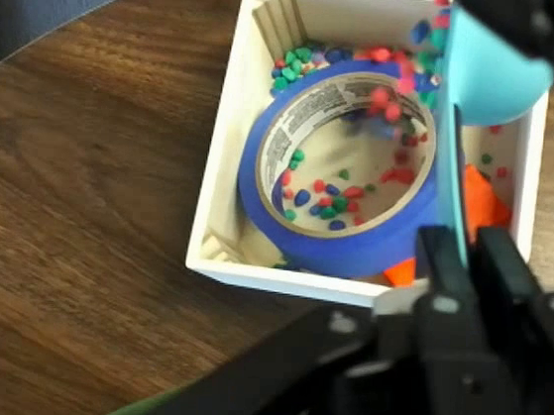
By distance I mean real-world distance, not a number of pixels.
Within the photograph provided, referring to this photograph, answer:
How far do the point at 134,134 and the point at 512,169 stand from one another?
18.7 cm

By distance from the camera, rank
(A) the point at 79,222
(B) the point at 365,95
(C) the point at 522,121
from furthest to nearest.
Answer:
(A) the point at 79,222
(B) the point at 365,95
(C) the point at 522,121

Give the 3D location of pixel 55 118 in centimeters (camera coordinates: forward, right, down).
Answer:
(38.3, -11.3, -4.6)

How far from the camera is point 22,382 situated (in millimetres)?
357

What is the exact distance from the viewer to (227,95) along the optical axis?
30.3 centimetres

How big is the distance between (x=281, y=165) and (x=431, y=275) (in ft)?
0.66

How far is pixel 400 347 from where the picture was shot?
12.2 centimetres

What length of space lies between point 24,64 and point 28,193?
0.07m

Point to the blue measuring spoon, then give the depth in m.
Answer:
(496, 78), 0.170 m

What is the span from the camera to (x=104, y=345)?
1.159 ft

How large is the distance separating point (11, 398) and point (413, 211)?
21.3 centimetres

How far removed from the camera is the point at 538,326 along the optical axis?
0.392 ft

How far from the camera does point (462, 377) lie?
3.84 inches

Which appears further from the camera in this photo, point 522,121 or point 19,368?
point 19,368

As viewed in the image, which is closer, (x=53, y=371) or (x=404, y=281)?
(x=404, y=281)

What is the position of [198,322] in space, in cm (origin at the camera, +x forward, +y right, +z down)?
(34.8, -3.7, 5.4)

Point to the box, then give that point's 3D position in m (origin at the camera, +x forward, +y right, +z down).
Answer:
(364, 11), at (0.319, 0.039, -0.087)

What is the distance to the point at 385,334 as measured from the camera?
12.6 cm

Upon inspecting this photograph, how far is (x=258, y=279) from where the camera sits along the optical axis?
293 mm
